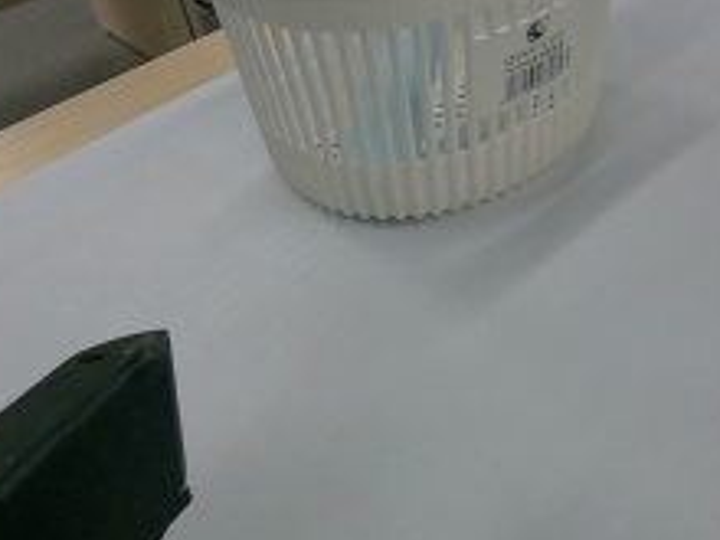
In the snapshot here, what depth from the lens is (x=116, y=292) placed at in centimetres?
28.4

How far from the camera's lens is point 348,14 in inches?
8.72

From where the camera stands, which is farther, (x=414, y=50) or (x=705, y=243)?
(x=705, y=243)

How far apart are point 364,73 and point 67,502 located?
189 millimetres

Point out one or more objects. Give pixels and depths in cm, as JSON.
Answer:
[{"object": "basket", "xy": [430, 67], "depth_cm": 23.1}]

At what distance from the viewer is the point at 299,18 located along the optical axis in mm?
229

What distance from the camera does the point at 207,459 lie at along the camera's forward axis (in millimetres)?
219

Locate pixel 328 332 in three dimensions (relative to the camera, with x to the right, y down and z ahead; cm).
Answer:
(-1.0, 2.2, 25.0)

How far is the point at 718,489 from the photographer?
184 mm

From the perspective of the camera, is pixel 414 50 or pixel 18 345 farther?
pixel 18 345

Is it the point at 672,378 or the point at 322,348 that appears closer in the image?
the point at 672,378

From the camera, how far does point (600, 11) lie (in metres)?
0.257

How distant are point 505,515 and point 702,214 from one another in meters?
0.151

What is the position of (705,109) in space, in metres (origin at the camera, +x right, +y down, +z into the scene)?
(0.159, -0.074, 0.316)

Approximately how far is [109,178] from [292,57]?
14.0 centimetres

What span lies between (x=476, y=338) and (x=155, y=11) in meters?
1.822

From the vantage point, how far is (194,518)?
0.671ft

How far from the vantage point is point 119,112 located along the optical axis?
1.434 feet
